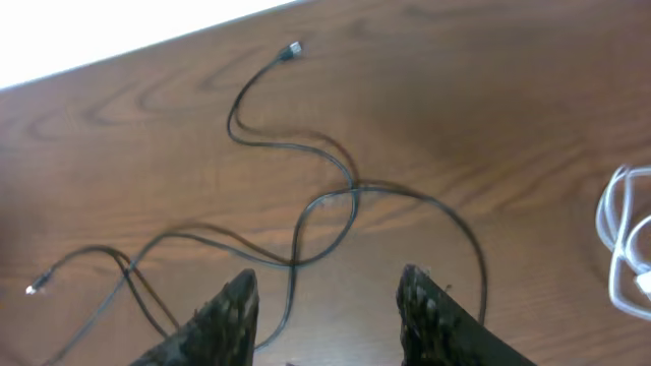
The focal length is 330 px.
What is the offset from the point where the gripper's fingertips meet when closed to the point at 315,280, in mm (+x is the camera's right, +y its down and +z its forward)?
(-7, 74, 271)

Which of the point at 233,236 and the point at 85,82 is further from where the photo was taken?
the point at 85,82

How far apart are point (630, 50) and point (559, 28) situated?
0.238 feet

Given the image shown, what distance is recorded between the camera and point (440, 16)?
0.431 metres

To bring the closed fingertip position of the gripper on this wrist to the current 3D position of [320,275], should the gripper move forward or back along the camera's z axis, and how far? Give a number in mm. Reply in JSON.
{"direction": "forward", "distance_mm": 271}

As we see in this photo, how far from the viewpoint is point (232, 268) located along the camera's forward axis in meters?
0.393

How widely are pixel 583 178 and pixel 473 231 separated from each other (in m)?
0.121

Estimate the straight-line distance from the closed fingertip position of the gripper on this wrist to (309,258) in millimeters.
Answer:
285

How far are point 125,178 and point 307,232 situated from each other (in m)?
0.288

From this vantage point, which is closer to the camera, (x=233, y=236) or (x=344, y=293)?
(x=344, y=293)

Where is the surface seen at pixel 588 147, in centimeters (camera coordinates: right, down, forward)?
(27.6, -3.5, 33.9)

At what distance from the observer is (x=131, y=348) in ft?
1.289

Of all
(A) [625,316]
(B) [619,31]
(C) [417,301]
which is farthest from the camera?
(B) [619,31]

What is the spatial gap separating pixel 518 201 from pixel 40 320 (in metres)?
0.608

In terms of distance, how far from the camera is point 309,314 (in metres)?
0.356

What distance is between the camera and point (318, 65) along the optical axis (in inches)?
17.85

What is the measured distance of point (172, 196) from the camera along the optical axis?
0.445m

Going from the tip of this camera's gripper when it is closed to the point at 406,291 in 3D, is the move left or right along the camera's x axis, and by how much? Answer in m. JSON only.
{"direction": "right", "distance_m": 0.022}

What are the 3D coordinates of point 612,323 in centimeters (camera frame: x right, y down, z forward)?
(25.8, 12.7, 29.1)

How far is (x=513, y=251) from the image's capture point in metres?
0.328

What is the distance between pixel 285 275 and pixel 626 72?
1.422ft

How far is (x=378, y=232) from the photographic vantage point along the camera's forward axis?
1.200 ft

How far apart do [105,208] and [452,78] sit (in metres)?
0.499

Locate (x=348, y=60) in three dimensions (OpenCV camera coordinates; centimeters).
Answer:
(3.5, -16.3, 44.5)

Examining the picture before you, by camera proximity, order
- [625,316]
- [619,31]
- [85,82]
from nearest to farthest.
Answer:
[625,316] < [619,31] < [85,82]

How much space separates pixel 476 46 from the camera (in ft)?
1.332

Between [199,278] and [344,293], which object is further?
[199,278]
